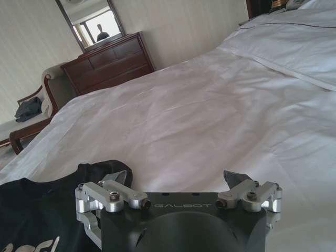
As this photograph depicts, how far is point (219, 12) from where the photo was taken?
2.998m

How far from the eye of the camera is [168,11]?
9.735 feet

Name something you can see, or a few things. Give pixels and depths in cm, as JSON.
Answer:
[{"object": "T-shirt", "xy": [46, 210], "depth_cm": 44.8}]

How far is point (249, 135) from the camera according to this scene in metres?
0.438

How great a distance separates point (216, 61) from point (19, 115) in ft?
10.177

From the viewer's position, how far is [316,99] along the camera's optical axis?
44.4 cm

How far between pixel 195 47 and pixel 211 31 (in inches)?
12.82

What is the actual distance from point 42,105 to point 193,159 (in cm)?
321.3

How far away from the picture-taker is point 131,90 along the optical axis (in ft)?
3.671

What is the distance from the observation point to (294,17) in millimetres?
871

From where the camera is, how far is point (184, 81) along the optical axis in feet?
2.984

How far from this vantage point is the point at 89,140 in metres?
0.724

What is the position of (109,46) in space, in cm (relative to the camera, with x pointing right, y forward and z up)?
(-73.8, 269.8, 106.8)

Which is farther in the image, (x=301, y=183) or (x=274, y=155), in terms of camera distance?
(x=274, y=155)

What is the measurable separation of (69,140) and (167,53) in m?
2.755

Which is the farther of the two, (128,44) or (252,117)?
(128,44)

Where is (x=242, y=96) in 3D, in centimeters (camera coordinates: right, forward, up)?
(22.5, 60.1, 9.1)

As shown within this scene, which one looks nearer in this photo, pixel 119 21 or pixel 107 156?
pixel 107 156
